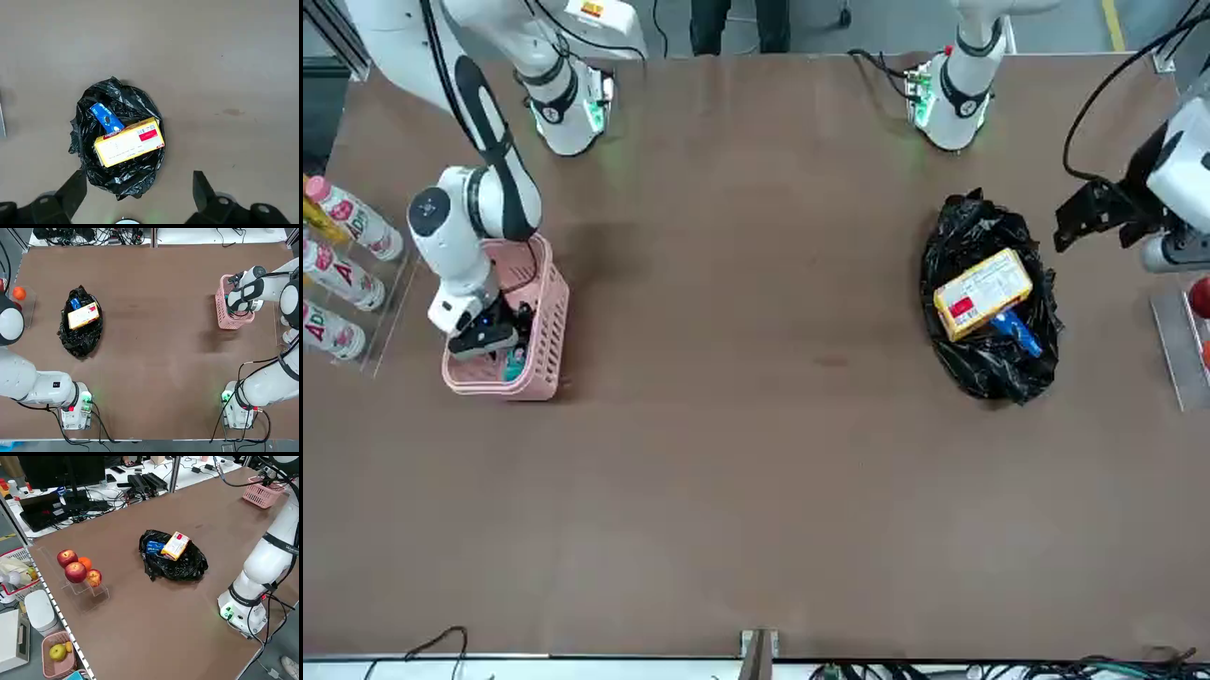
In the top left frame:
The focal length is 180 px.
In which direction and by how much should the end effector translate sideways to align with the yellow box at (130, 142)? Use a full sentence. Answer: The horizontal offset in the image from the tool tip to the yellow box at (130, 142) is 60 mm left.
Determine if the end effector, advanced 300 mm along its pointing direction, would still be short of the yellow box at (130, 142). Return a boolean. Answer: True
